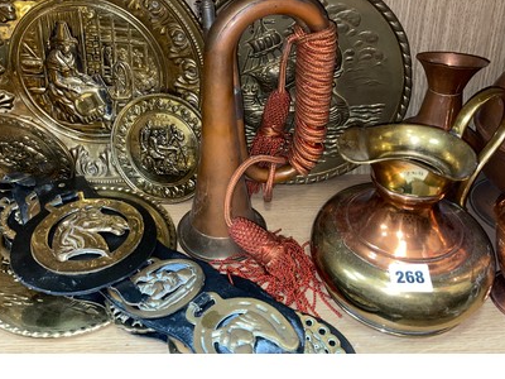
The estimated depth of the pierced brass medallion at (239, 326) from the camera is 0.591 meters.
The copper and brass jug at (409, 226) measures 0.145 meters across.
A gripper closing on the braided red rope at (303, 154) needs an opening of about 0.065 meters.
